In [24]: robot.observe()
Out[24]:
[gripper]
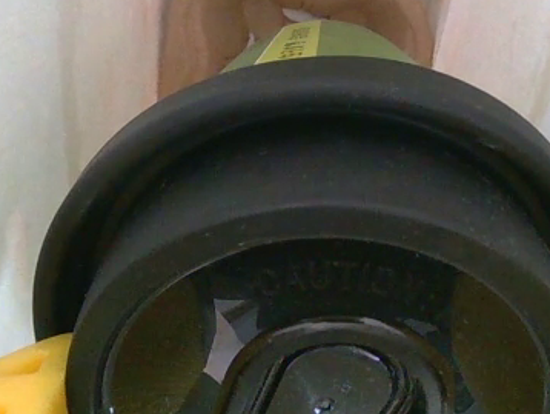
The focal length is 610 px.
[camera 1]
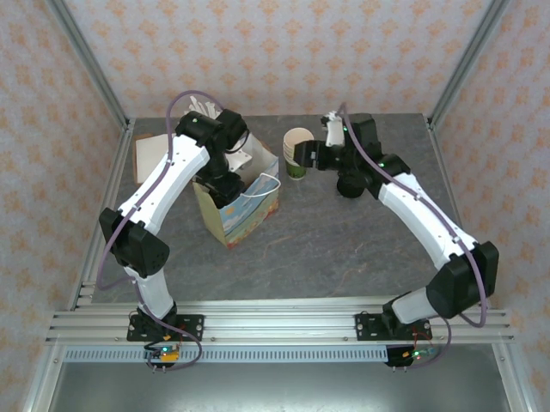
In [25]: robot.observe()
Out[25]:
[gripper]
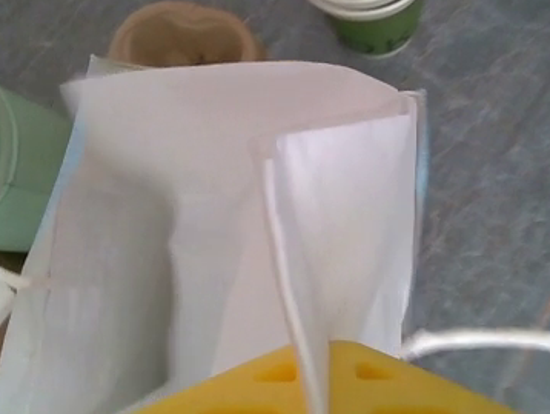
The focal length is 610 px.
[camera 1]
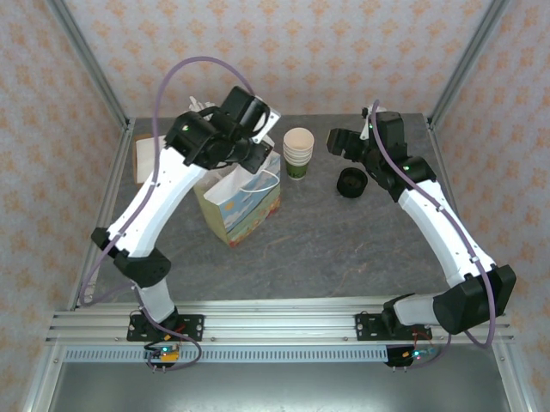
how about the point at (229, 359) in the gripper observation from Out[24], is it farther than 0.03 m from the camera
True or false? true
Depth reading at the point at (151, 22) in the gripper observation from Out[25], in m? around 0.407 m
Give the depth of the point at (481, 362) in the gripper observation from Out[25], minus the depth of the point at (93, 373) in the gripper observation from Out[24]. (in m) 0.332 m
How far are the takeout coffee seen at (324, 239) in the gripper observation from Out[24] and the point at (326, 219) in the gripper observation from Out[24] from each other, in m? around 0.007 m
